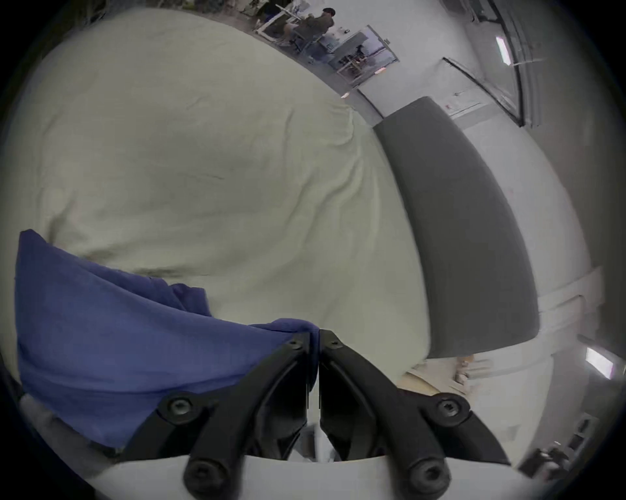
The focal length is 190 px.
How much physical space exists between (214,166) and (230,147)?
57mm

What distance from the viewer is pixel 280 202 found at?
12.62 inches

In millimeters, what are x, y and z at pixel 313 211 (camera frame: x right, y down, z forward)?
(1, -82, 380)

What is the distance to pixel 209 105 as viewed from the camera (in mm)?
252

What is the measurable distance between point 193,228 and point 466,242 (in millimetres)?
887

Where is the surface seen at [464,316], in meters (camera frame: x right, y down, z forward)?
(0.595, 0.261, 0.546)

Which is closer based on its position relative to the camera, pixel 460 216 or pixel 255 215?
pixel 255 215

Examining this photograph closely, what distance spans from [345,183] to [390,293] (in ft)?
1.140

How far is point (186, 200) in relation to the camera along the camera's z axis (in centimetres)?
20.3

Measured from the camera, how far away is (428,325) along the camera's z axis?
0.640 metres

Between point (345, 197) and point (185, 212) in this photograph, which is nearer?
point (185, 212)

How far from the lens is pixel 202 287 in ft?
0.633

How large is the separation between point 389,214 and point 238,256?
0.641 metres

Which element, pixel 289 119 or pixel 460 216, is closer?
pixel 289 119

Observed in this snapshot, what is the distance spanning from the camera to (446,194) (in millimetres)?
700

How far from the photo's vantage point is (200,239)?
20.6 centimetres

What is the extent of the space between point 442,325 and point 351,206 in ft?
1.997

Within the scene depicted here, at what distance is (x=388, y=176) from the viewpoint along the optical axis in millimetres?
924

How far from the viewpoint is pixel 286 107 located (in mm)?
435

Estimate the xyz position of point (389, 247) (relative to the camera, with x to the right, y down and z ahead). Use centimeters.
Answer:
(25.0, -0.9, 58.1)

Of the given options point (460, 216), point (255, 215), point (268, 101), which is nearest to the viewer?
point (255, 215)

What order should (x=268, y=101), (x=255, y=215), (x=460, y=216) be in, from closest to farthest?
(x=255, y=215) < (x=268, y=101) < (x=460, y=216)

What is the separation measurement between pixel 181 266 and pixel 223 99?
14.01 inches
